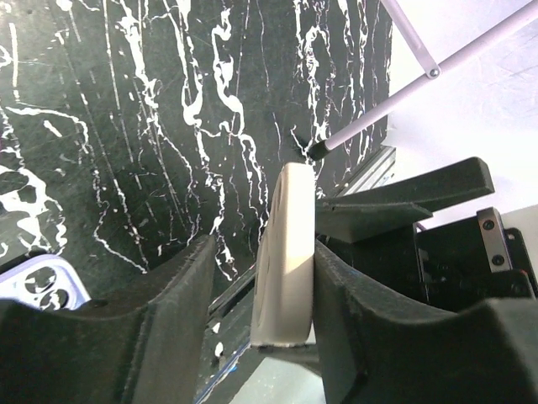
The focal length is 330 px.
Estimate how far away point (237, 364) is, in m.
0.381
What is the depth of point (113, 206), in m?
0.216
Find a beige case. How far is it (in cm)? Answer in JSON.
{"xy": [284, 263], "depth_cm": 12.0}
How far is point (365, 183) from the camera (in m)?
0.589
